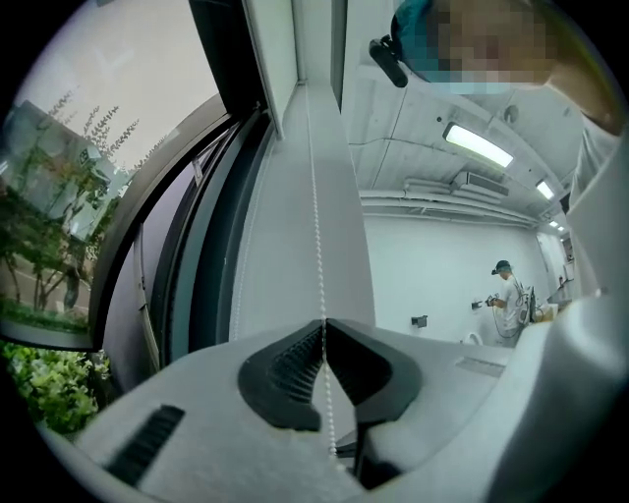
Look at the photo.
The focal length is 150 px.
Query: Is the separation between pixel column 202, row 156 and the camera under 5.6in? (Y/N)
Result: N.
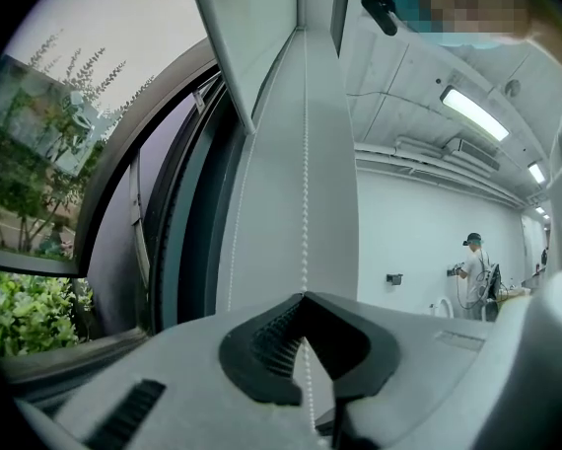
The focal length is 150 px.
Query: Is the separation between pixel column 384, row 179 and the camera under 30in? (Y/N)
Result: N.
